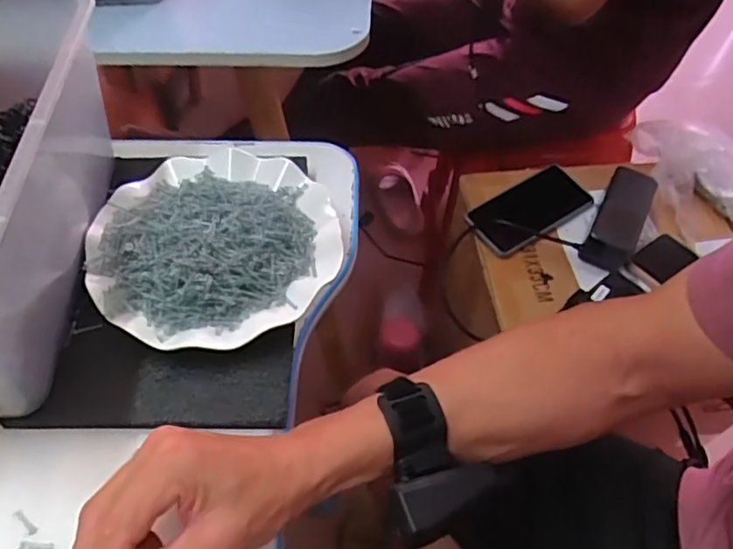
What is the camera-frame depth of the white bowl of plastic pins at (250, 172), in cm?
45.0
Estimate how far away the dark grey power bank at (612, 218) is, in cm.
73.7
